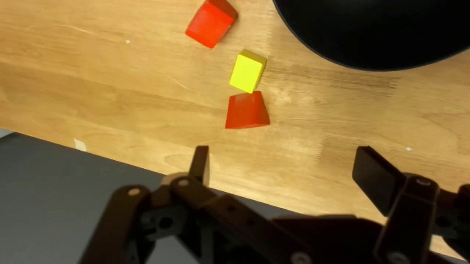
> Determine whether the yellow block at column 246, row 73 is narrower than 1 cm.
No
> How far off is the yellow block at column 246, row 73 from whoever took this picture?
11 in
